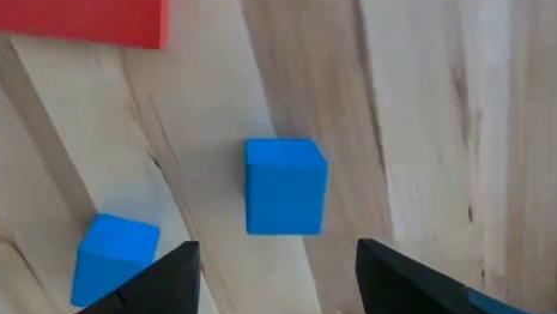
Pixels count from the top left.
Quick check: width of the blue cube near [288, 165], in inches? I'd put it at 1.2 in.
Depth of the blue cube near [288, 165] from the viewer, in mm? It's roughly 144 mm from the lens.
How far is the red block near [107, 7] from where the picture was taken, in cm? Approximately 13.4 cm.
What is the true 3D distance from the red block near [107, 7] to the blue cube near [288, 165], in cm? Looks like 8.5 cm.
